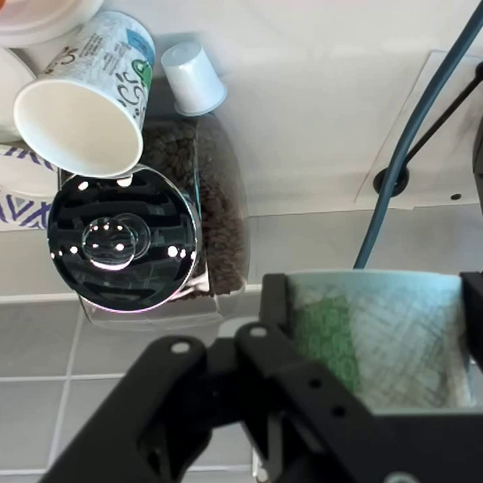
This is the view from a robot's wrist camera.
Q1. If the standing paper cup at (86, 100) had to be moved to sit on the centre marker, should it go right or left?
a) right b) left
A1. a)

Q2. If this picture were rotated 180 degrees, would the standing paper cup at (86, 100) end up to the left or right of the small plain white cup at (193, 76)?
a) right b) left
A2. a)

